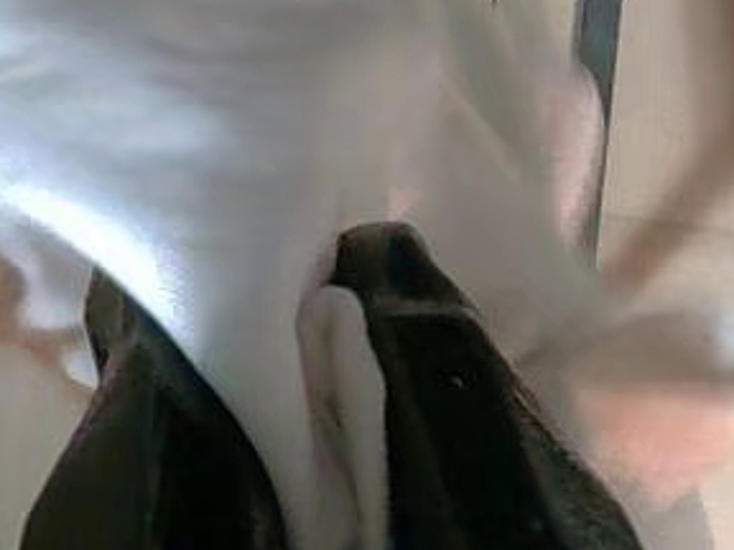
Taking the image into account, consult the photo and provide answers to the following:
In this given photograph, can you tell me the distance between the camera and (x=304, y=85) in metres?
0.095

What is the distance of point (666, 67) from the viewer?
2.162 ft

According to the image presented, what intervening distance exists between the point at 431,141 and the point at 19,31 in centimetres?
4.9

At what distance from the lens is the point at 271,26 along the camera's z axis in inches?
4.07

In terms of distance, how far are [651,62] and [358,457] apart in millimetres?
631

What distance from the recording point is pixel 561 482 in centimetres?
6.6

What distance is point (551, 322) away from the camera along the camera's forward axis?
0.127 meters

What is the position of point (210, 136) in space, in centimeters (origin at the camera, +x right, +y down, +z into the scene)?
(-1.3, -1.1, 8.3)

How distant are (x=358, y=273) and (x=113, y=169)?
0.021m

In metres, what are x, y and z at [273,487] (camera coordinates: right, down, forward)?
(-0.006, 0.013, 0.065)

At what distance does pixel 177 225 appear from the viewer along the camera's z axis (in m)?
0.075

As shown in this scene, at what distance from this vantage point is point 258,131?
0.278 ft

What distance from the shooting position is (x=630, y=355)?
4.85 inches

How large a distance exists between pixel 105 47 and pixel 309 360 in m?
0.043

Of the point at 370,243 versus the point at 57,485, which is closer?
the point at 57,485

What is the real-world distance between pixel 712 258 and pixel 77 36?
0.603 m

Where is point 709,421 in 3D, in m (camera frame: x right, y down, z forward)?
(0.036, 0.016, 0.120)

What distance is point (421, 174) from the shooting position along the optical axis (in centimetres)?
12.2
